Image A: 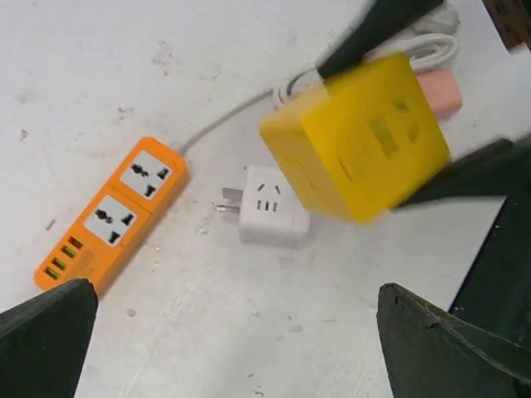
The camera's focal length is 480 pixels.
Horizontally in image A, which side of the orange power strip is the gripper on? right
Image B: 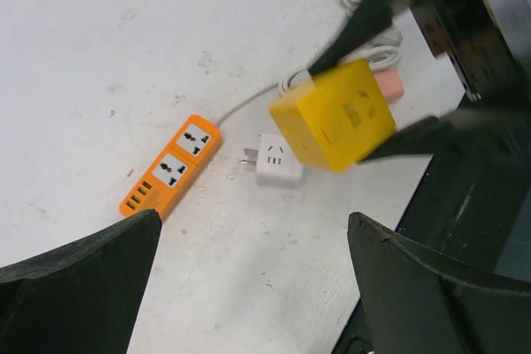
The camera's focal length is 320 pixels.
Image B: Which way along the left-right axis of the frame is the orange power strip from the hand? left
